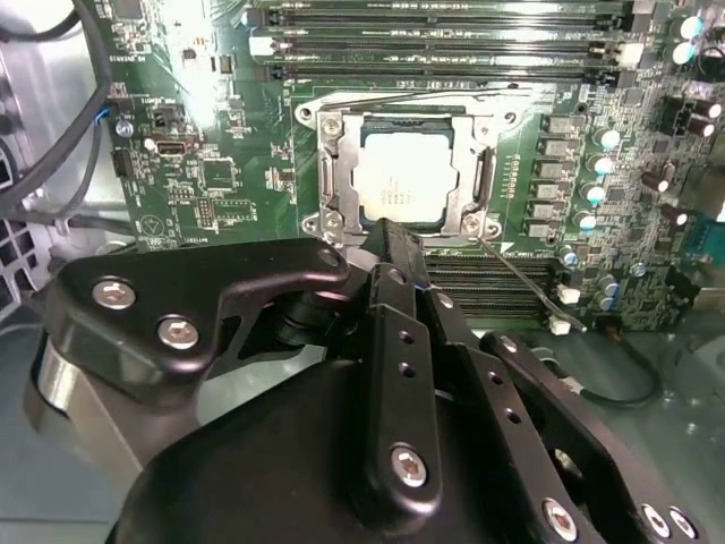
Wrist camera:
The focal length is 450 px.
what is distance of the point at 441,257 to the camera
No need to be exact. 0.24 metres from the camera.
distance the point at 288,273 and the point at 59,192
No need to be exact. The distance is about 0.22 metres.
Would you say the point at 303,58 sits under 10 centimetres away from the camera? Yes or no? No
